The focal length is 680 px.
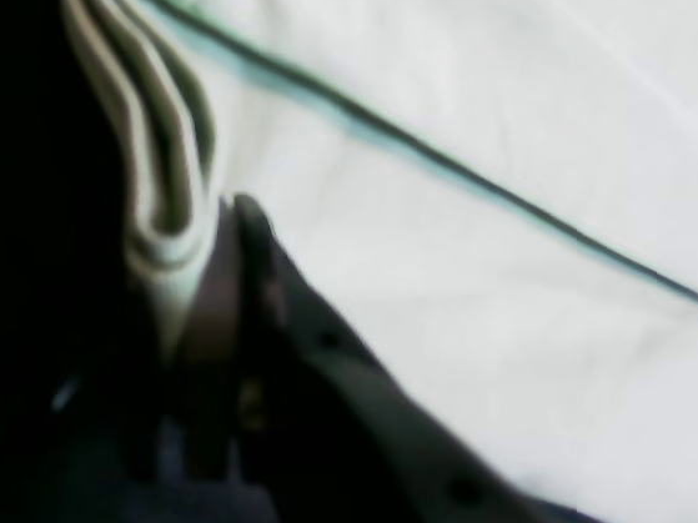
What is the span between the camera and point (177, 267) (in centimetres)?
9.5

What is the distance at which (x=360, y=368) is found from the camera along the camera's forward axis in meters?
0.083

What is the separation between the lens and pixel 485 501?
6.7 centimetres

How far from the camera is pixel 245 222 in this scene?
10.6 centimetres

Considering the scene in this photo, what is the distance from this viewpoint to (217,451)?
0.097 m

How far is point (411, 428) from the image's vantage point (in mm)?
74

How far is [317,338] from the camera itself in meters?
0.087

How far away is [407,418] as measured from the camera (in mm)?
76

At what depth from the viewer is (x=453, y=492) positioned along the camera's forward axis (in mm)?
67
